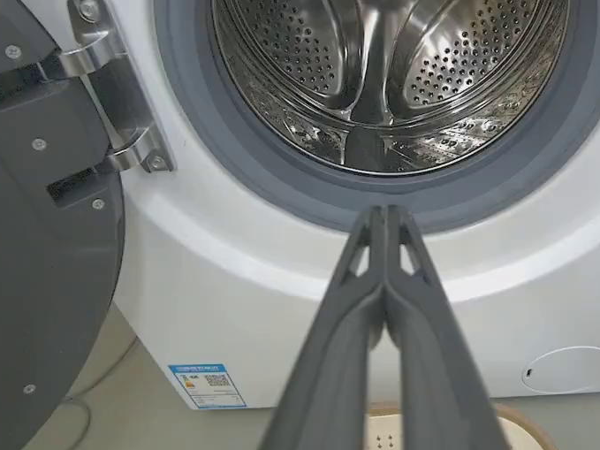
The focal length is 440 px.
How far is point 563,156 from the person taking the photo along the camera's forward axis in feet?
1.069

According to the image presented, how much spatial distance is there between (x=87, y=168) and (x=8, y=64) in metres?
0.079

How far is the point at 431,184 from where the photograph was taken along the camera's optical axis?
0.434 m

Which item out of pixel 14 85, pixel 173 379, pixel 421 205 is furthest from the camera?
pixel 173 379

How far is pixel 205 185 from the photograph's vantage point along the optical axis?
412mm

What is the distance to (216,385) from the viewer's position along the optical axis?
604 millimetres

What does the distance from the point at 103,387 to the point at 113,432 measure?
88 mm

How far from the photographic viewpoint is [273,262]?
46.2cm

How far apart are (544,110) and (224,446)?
588 millimetres

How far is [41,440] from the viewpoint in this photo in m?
0.715

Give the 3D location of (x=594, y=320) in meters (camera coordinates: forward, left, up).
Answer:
(0.427, -0.317, -0.108)

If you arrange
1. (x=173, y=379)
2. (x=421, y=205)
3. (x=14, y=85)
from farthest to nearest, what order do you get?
(x=173, y=379) → (x=421, y=205) → (x=14, y=85)

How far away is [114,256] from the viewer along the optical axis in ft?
1.231

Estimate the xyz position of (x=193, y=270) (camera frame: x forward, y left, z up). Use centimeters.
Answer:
(45.6, 10.0, -4.3)

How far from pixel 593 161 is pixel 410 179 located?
0.601 ft

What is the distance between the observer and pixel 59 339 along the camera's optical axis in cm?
37.9

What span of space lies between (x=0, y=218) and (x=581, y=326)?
526mm

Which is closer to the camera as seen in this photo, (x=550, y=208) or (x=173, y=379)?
(x=550, y=208)

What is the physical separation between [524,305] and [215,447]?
0.459m

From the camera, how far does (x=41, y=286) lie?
353 mm

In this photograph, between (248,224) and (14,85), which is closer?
(14,85)

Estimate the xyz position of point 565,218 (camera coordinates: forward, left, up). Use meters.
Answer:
(0.370, -0.247, 0.004)

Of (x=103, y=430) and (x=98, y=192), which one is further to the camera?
(x=103, y=430)
